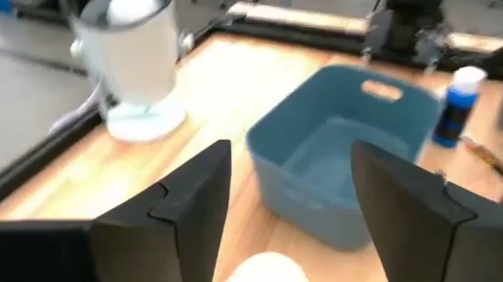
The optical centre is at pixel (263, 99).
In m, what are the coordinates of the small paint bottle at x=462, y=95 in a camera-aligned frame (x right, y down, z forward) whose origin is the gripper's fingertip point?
(0.216, -0.023, 0.269)
